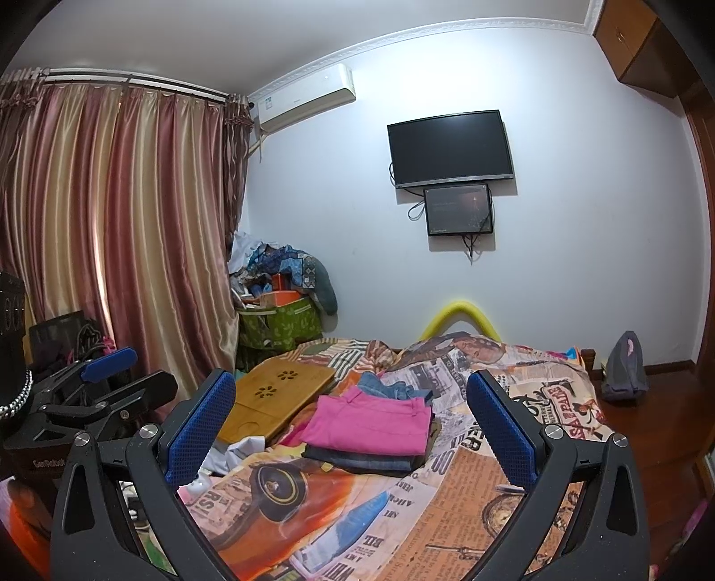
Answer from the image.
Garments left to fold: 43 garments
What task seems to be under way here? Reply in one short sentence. The robot seems to be folding and stacking clothes on a bed.
Find the depth of the spot at pixel 258,177. [m] Number only. 2.13
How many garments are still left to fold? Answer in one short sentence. There are 43 garments left to fold.
whether the spot at pixel 297,412 is farther from the viewer than the spot at pixel 537,221 no
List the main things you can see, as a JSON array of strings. ["bed", "patterned bed cover", "stack of folded clothes", "brown wooden board", "striped curtains", "air conditioner", "wall-mounted screen", "green storage box", "yellow curved object", "grey bag", "robot gripper"]
Which one is less deep in the scene, the green storage box @ 279,324 or the bamboo lap tray @ 277,398? bamboo lap tray
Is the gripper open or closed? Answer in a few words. It is open.
which of the spot at pixel 445,227 and the spot at pixel 392,495 does the camera see from farther away spot at pixel 445,227
